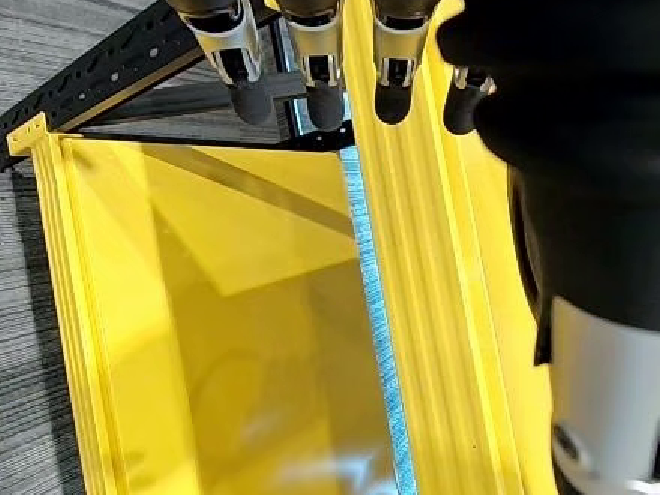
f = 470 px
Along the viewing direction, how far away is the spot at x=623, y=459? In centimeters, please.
Looks like 7.0 centimeters.
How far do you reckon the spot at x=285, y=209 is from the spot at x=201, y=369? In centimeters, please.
About 23.7 centimeters, straight-line.
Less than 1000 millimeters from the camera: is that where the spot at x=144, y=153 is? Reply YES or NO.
YES
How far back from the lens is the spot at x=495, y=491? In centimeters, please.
20.9 centimeters.
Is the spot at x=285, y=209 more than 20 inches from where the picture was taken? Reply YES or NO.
YES
